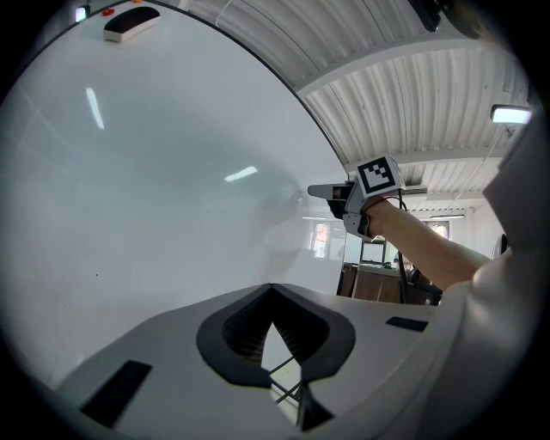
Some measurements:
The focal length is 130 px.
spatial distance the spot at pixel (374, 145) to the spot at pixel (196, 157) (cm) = 258
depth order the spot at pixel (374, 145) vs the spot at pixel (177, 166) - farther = spot at pixel (374, 145)
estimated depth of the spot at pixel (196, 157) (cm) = 16
